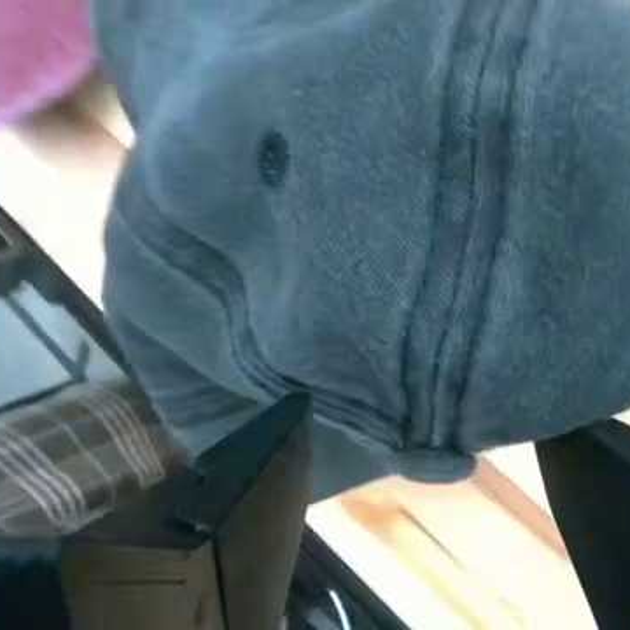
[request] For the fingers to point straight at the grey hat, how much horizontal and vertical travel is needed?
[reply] The in-plane displacement between the gripper axis and the grey hat amounts to 0.3 cm right and 4.2 cm up.
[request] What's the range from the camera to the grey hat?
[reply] From the lens, the grey hat is about 9.3 cm away.
